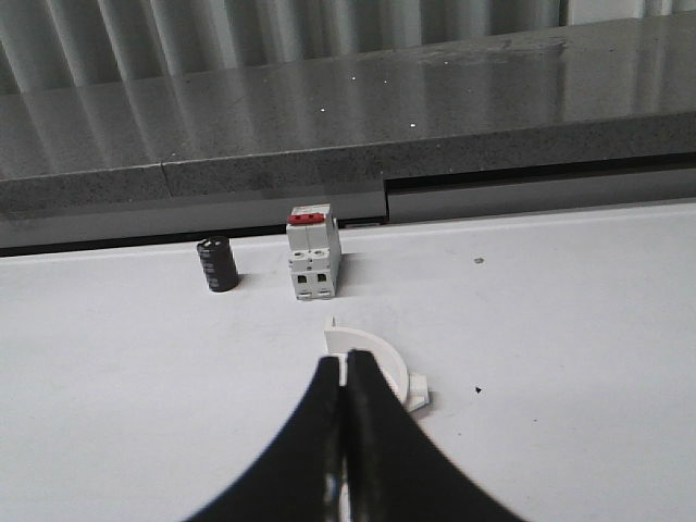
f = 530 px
Pixel (77, 286): less than 240 mm from camera? No
Please tell me the depth of pixel (298, 26) as seen from the camera. Give it in mm. A rough figure will do. Number only. 1053
Let me know the depth of pixel (387, 352). Give it in mm. A rough figure will do. Number only. 371
Depth reading at pixel (19, 401)? Give it in mm. A rough figure will do. Number only. 408
